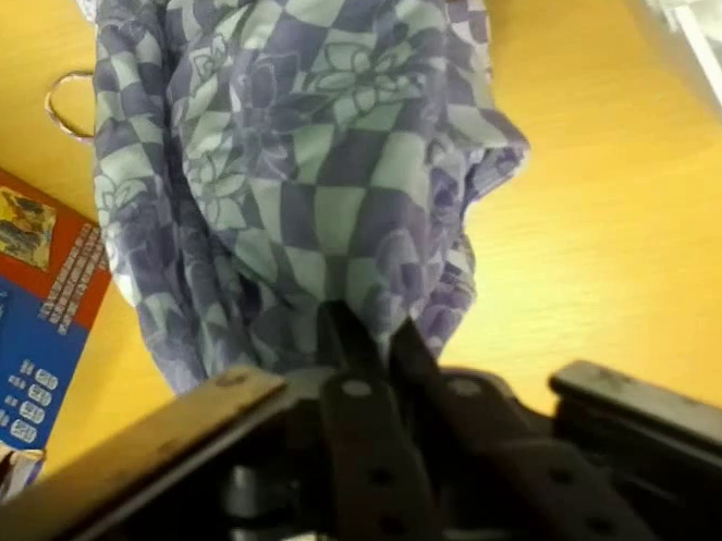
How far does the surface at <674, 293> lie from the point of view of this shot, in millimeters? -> roughly 629 mm
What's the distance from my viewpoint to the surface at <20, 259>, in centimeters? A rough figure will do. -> roughly 50 cm
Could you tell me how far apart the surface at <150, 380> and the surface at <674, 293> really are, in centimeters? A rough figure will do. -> roughly 41 cm
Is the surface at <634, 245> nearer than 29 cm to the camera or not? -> no
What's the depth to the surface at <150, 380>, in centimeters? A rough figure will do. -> roughly 66 cm
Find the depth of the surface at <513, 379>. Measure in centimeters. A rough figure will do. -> roughly 67 cm
